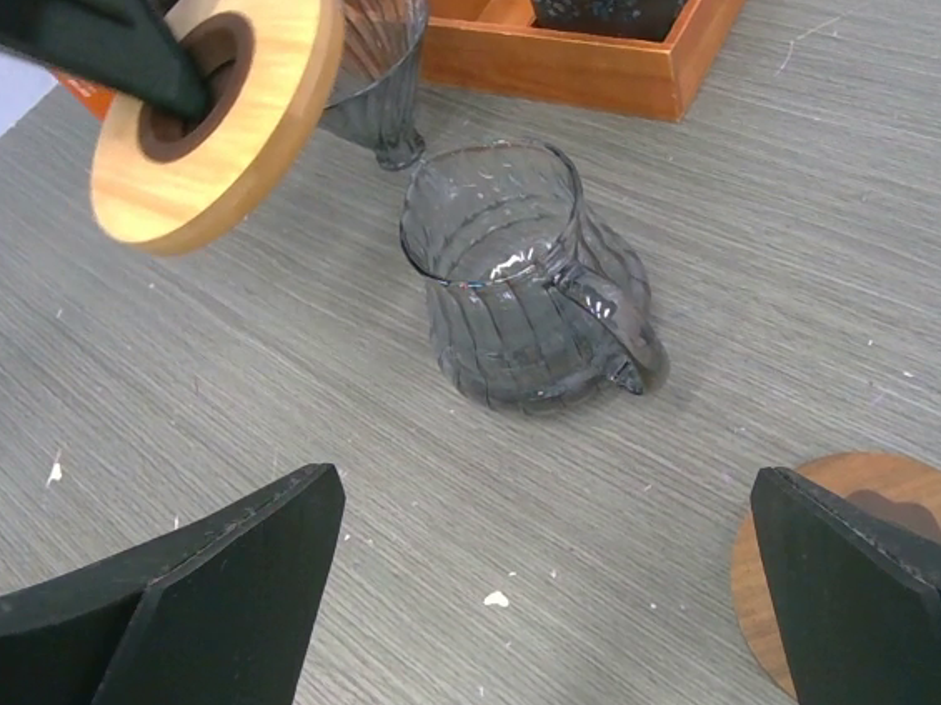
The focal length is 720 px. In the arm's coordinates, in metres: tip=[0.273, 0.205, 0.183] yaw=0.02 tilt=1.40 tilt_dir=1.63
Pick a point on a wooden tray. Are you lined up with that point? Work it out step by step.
Wooden tray: pixel (488, 54)
Spot straight below the gripper: (646, 643)
Offset right in the image: about -0.065 m
Offset up in the image: about 0.332 m
Image right, in the arm's axes = (cos(yaw), sin(yaw)) = (cos(0.02), sin(0.02)) = (1.000, 0.020)
Image up, in the arm's axes = (-sin(yaw), cos(yaw)) = (-0.020, 1.000)
Move = offset right * image right + offset up * image up = -0.065 * (1.000, 0.020) + 0.332 * (-0.020, 1.000) = (-0.072, 0.331) m
New position = tip + move = (0.273, 0.205) + (-0.072, 0.331) = (0.201, 0.536) m
Distance to move = sqrt((-0.072)^2 + 0.331^2) = 0.339 m
Lined up (within 0.02 m)? 0.339 >= 0.02, so no
